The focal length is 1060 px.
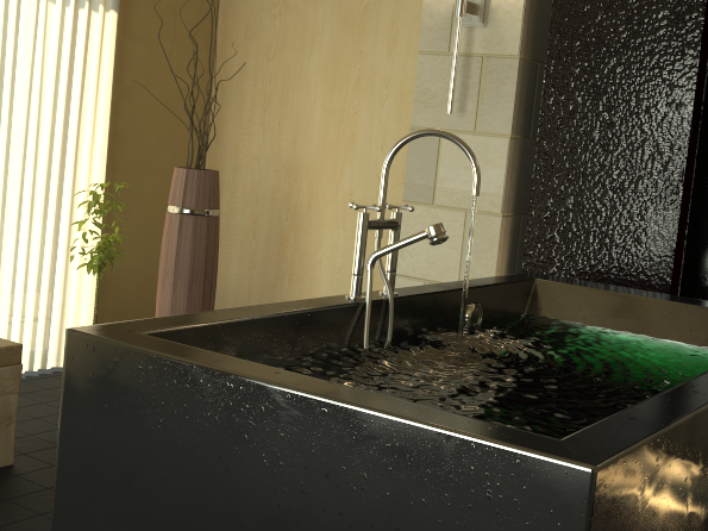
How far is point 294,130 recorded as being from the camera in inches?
200

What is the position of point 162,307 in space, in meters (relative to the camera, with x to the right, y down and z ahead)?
(-0.78, 0.17, 4.34)

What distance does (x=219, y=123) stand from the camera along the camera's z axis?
5.35 meters

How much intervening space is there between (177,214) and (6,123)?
31.9 inches

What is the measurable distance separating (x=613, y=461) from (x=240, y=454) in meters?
0.63

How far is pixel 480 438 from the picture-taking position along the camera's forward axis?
1540 millimetres

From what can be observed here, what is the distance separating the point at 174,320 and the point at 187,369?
0.37m

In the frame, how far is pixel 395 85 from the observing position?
475cm

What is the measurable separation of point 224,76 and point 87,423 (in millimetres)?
3544

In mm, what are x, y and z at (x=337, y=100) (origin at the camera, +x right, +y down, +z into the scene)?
(-78, -774, 4939)

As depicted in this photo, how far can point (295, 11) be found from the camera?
199 inches

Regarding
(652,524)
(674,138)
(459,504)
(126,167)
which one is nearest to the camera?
(459,504)

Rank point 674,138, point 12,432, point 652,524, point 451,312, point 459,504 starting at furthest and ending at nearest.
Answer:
point 674,138
point 12,432
point 451,312
point 652,524
point 459,504

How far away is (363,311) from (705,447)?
1.03 metres

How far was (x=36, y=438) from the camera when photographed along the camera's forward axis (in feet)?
12.4

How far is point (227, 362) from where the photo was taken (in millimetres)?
1867

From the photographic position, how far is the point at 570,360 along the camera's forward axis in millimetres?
2819

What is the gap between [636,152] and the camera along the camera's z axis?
3836 mm

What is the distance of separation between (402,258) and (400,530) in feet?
9.21

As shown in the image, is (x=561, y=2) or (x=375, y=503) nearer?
(x=375, y=503)

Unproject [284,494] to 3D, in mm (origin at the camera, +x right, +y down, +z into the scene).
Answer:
(-113, 376, 1746)

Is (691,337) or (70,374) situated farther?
(691,337)

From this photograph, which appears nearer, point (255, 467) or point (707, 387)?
point (255, 467)
